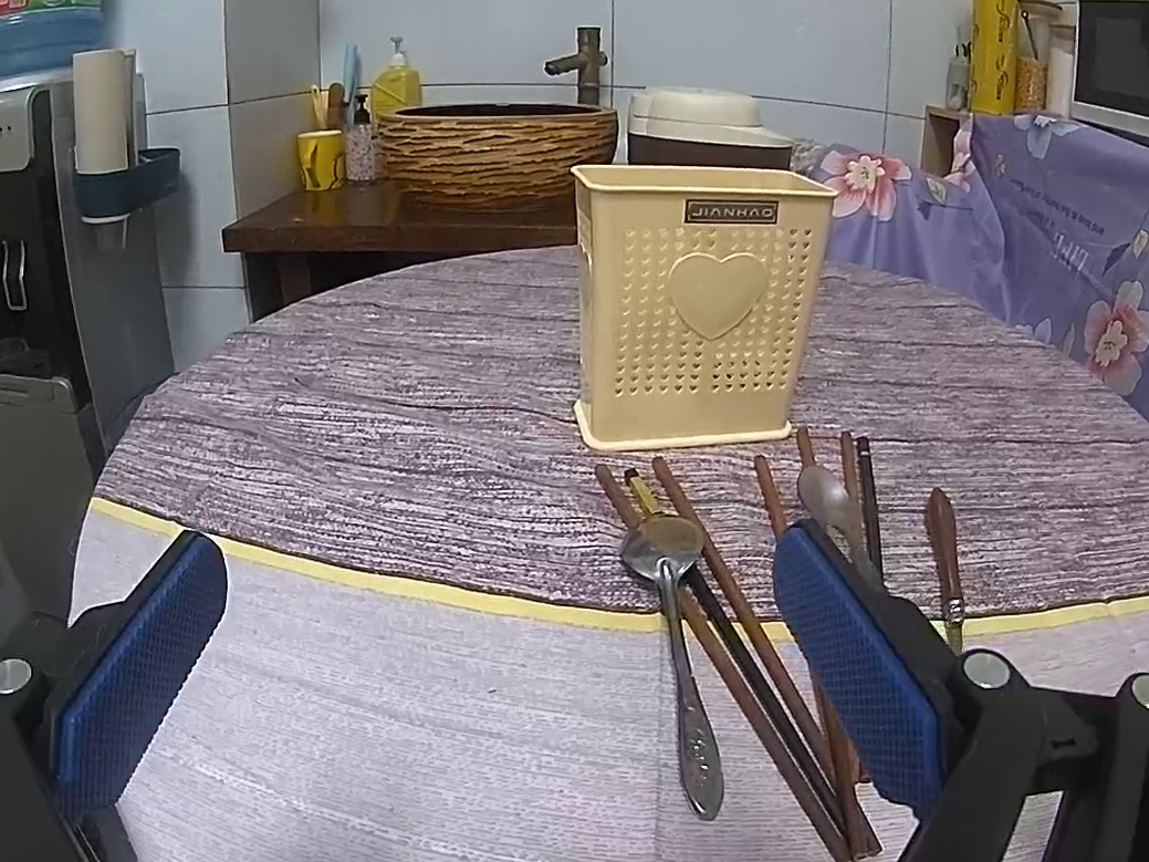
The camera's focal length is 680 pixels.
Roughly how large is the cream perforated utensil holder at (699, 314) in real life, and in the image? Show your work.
Physical size: about 16.6 cm
Edge pixels: (703, 167), (706, 443)
Size in pixels = sqrt((706 - 703)^2 + (443 - 167)^2) = 276 px
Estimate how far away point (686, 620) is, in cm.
25.9
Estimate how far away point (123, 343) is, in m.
0.947
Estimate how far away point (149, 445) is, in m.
0.388
